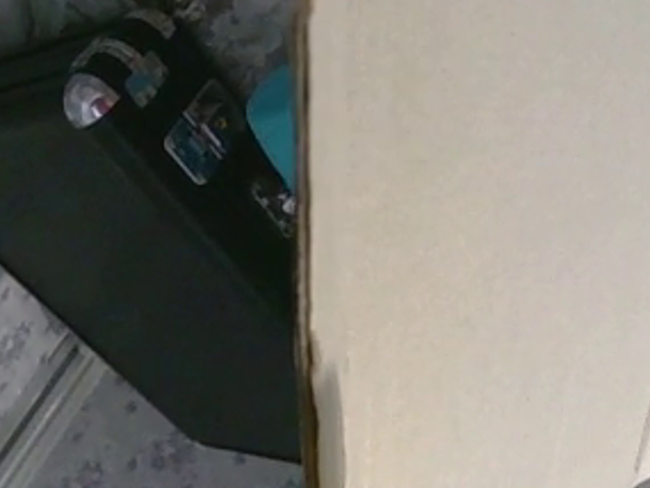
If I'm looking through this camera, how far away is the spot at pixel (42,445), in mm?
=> 812 mm.
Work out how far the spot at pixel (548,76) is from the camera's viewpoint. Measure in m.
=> Around 0.140 m.
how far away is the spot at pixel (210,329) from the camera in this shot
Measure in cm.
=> Estimated at 44.9 cm.
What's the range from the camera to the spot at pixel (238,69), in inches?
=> The camera is 15.1 in from the spot at pixel (238,69).
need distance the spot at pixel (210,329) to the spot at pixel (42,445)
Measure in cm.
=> Straight line: 43.8 cm.
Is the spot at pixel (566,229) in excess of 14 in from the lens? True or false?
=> false
